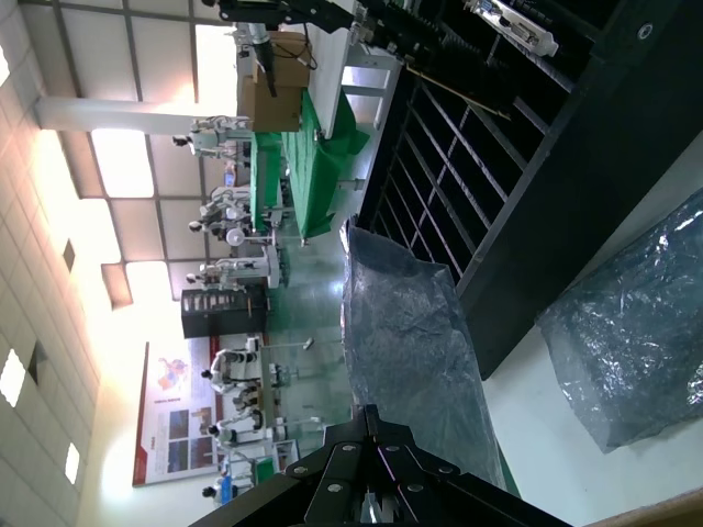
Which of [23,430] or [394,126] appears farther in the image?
[23,430]

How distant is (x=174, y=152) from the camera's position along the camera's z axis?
22.043 ft

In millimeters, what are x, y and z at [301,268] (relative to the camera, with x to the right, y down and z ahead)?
(-622, 92, 5736)

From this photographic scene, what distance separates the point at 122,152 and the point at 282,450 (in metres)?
5.220

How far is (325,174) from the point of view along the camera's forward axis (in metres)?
1.830

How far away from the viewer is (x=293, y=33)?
174.2 cm

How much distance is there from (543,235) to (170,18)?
21.492ft

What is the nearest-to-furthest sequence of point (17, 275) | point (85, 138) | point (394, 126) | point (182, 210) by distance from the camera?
1. point (394, 126)
2. point (17, 275)
3. point (85, 138)
4. point (182, 210)

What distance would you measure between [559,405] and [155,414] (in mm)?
8361

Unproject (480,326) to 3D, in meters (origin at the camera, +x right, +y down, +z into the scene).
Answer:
(0.163, 0.080, 0.530)

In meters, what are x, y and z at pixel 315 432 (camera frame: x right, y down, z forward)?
(-0.406, 2.123, 5.352)

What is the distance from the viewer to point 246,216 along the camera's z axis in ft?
20.529

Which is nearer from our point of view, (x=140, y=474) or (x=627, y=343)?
(x=627, y=343)

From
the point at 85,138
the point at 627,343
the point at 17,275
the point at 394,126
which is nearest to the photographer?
the point at 627,343

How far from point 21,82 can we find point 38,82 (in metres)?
0.477

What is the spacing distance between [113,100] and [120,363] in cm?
467.1

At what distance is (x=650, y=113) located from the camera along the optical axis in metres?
0.335

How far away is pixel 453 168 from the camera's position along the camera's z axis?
1.741 ft

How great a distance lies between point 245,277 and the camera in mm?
6744

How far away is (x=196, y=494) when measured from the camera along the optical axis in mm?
6962

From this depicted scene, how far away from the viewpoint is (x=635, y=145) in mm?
356

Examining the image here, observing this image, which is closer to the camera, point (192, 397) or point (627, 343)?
point (627, 343)

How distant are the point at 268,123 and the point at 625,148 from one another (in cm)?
179.5
